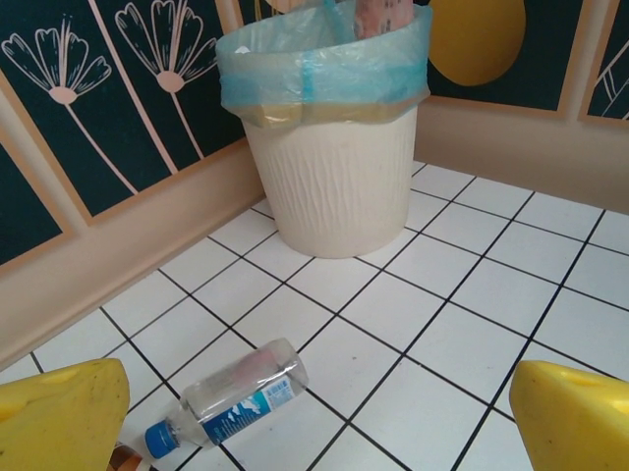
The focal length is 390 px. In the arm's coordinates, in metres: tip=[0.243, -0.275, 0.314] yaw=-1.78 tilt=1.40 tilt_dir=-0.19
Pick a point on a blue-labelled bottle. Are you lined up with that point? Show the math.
Blue-labelled bottle: at (232, 398)
Spot straight below the gripper: below the picture
Offset right in the picture ~ -0.114 m
Offset up in the picture ~ 0.152 m
Picture right, in the arm's axes = (cos(yaw), sin(yaw)) = (cos(-1.78), sin(-1.78)) = (-0.208, -0.978)
Picture up, in the arm's axes = (-sin(yaw), cos(yaw)) = (0.978, -0.208)
Move = offset right * picture right + offset up * picture up = -0.114 * (-0.208, -0.978) + 0.152 * (0.978, -0.208) = (0.172, 0.080) m
Target = tip + move = (0.243, -0.275) + (0.172, 0.080) = (0.415, -0.195) m
Distance to move = sqrt(0.172**2 + 0.080**2) = 0.190 m
Lined up (within 0.02 m)? 0.190 >= 0.02, so no
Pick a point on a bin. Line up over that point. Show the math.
Bin: at (335, 167)
Spot straight below the gripper: below the picture
Offset right in the picture ~ 0.007 m
Offset up in the picture ~ 0.381 m
Picture right, in the arm's axes = (cos(yaw), sin(yaw)) = (cos(-1.78), sin(-1.78)) = (-0.208, -0.978)
Picture up, in the arm's axes = (-sin(yaw), cos(yaw)) = (0.978, -0.208)
Move = offset right * picture right + offset up * picture up = 0.007 * (-0.208, -0.978) + 0.381 * (0.978, -0.208) = (0.371, -0.086) m
Target = tip + move = (0.243, -0.275) + (0.371, -0.086) = (0.614, -0.361) m
Distance to move = sqrt(0.371**2 + (-0.086)**2) = 0.381 m
Lined up to begin with (within 0.02 m)? 0.381 >= 0.02, so no
